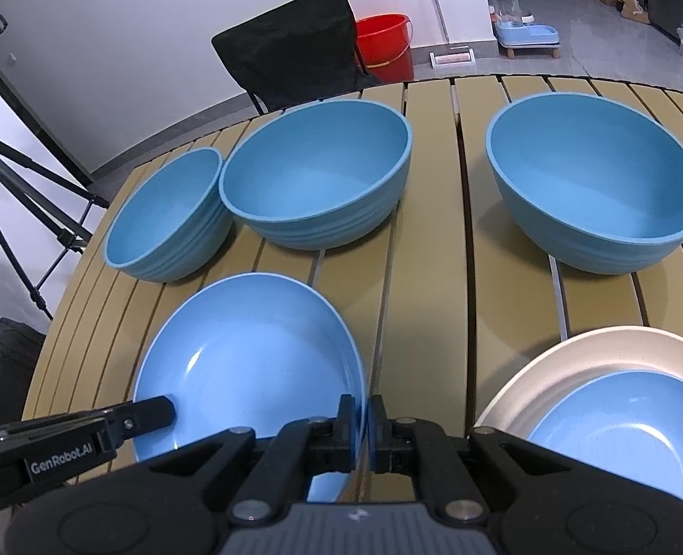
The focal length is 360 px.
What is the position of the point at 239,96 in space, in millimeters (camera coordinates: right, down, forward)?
(-571, -1022, 1791)

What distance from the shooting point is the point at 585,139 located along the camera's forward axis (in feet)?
0.703

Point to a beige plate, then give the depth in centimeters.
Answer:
[602, 357], 15.4 centimeters

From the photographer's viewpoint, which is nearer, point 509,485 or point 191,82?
point 509,485

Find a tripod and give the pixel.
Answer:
[13,187]

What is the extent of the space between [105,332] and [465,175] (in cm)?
41.3

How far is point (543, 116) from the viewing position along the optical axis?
21.6cm

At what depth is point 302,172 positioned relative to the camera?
32.4cm

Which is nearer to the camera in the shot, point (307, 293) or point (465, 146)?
point (307, 293)

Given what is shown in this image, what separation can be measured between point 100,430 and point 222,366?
8.1 centimetres

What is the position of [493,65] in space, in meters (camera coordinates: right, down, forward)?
(0.653, -0.976, 1.320)

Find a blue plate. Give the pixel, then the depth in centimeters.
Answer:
(636, 464), 12.0 centimeters

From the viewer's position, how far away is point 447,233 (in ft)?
0.849

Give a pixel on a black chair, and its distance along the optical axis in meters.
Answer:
[300,50], 0.813 meters

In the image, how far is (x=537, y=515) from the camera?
44 millimetres

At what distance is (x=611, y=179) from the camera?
21.3cm

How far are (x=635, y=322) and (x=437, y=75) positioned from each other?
152.4 centimetres

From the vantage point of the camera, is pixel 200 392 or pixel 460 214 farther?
pixel 460 214

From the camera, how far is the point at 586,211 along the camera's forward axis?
22.3cm

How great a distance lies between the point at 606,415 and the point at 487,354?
0.266 ft

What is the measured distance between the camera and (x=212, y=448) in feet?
0.259

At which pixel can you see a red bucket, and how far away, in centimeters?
(388, 45), 121.0 centimeters
